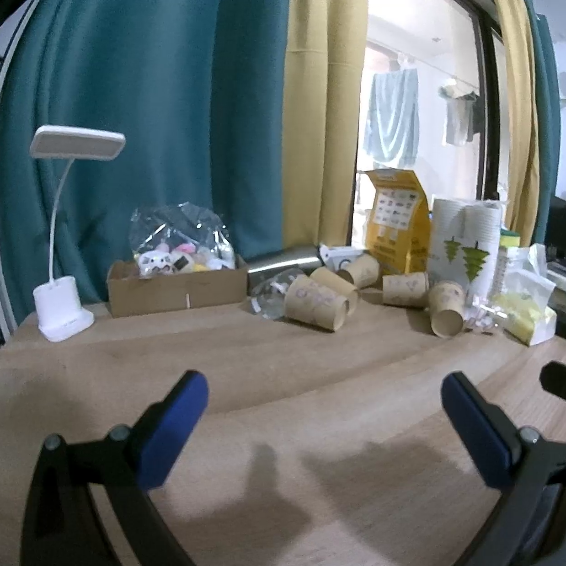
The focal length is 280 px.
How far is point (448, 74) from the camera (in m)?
1.267
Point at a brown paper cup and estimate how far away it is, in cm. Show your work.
Position in the image: (310, 302)
Opposite edges: (308, 323), (324, 286)
Size in pixels = √((324 - 308)² + (323 - 286)²) = 40 px
Physical size ≈ 5.9 cm
Distance from the camera = focal length × physical size / size in pixels = 280 × 5.9 / 40 = 41.3 cm
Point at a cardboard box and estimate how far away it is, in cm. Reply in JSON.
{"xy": [132, 296], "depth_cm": 38.7}
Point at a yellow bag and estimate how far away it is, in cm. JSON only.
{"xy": [399, 227], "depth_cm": 53.9}
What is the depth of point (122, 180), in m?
0.384
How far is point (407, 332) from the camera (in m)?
0.425
